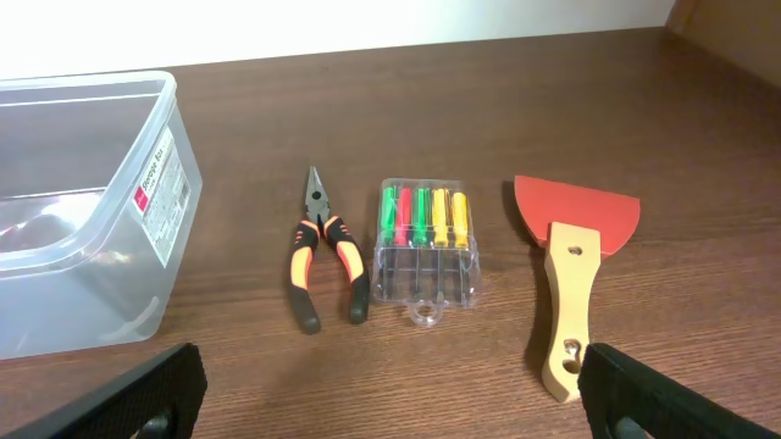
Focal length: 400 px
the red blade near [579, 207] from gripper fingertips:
10.7 inches.
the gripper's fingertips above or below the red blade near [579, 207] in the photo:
Below.
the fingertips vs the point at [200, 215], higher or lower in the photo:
Lower.
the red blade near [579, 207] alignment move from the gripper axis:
6.0 inches to the right, 2.0 inches down.
